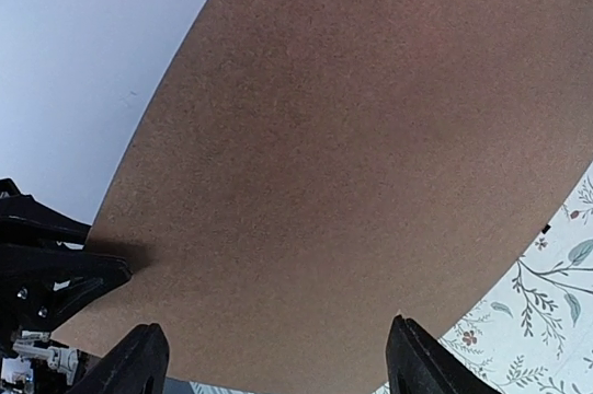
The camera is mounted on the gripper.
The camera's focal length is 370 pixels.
For the TCP to aim directly at the brown backing board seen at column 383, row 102, the required in-plane correction is 5.1 cm right and 3.7 cm up.
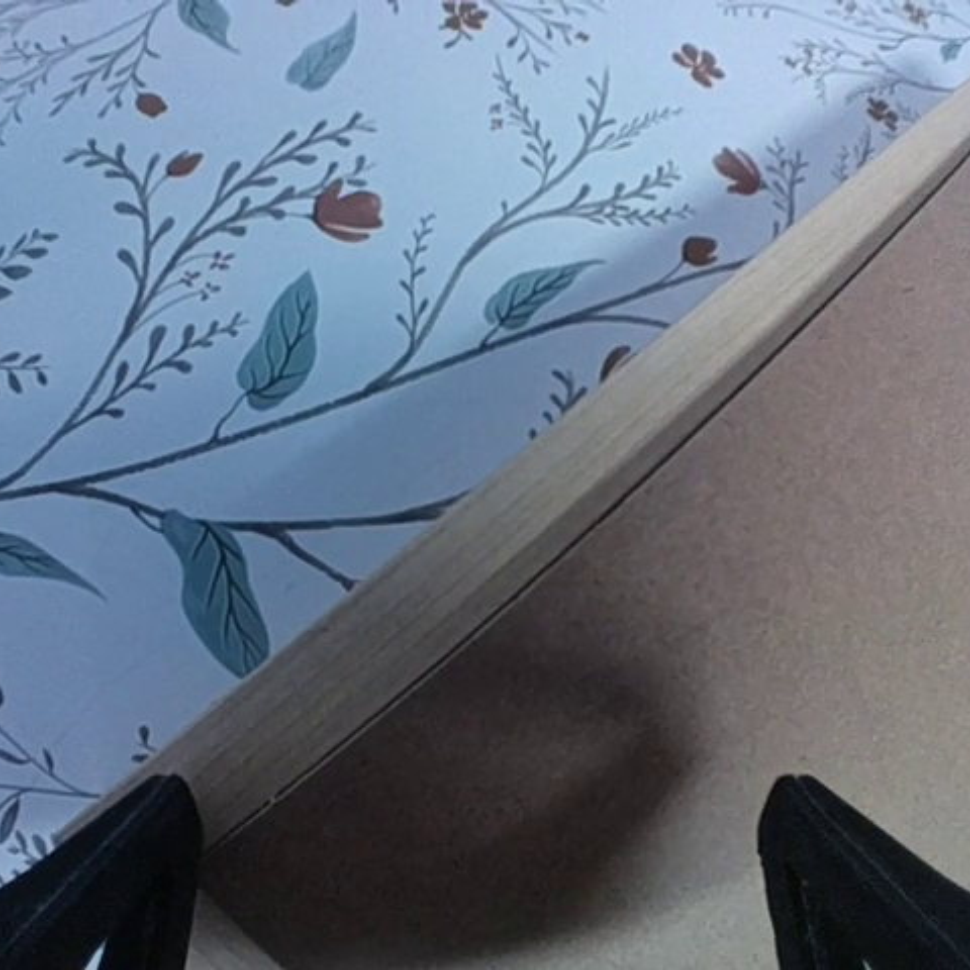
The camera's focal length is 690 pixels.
For the TCP to aim directly at the brown backing board seen at column 863, row 587, the required in-plane correction is 7.6 cm right and 1.5 cm up.
